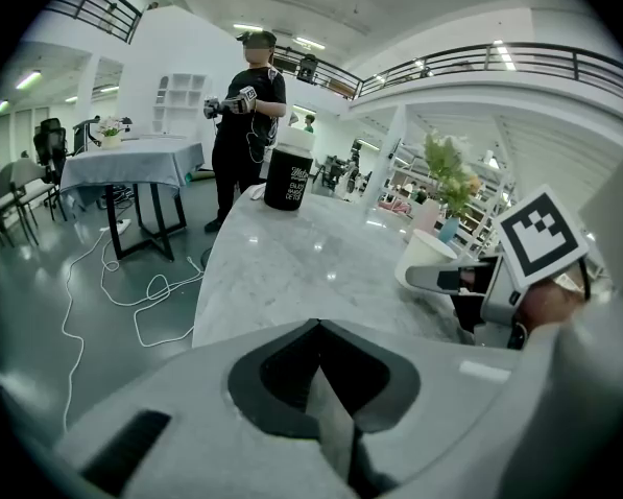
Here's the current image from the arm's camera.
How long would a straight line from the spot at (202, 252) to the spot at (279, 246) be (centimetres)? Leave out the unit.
119.3
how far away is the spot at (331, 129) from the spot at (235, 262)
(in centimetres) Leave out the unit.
545.6
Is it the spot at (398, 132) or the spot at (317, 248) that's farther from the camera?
spot at (398, 132)
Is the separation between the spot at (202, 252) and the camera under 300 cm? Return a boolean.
True
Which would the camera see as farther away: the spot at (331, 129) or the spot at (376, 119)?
spot at (331, 129)
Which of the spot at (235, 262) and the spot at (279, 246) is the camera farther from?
spot at (279, 246)
